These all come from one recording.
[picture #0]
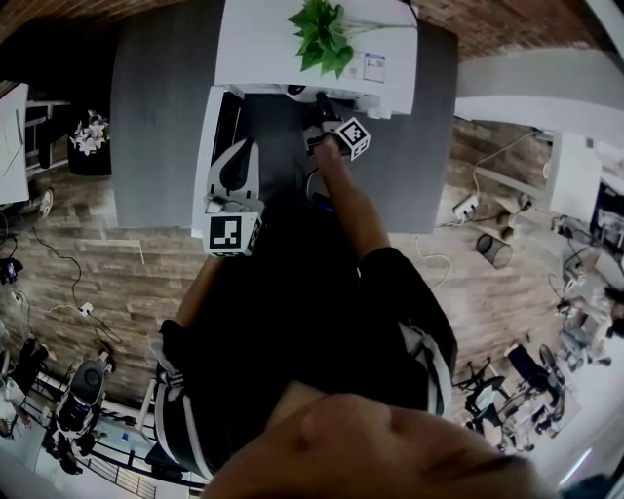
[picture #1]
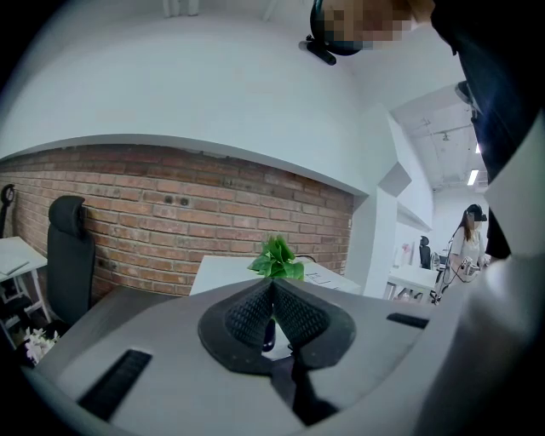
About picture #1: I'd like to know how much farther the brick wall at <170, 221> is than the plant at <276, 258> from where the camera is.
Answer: approx. 14.5 cm
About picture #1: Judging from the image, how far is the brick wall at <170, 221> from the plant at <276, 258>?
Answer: approx. 47.3 cm
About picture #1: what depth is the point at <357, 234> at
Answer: approx. 81.9 cm
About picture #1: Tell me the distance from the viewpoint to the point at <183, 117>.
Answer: approx. 35.5 cm
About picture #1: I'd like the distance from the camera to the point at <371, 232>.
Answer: approx. 72.0 cm
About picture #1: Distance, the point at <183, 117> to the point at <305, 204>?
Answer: approx. 70.2 cm
